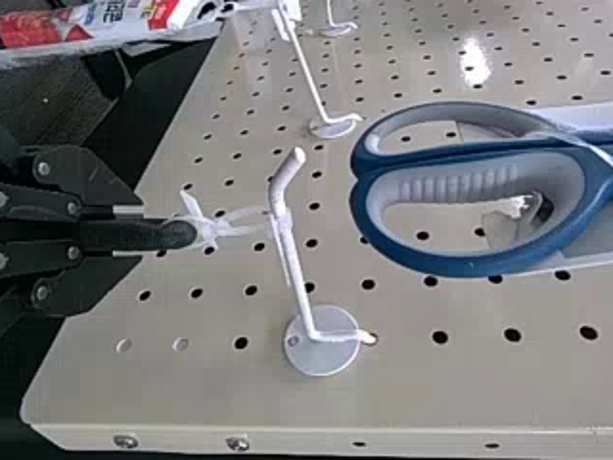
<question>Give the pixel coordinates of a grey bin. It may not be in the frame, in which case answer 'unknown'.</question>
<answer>unknown</answer>
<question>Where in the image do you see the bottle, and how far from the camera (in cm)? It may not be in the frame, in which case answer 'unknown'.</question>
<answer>unknown</answer>
<question>Estimate the camera's range to point (497, 102). Answer in cm. Just the number.</question>
<answer>29</answer>
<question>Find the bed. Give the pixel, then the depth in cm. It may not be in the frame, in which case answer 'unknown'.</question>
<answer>unknown</answer>
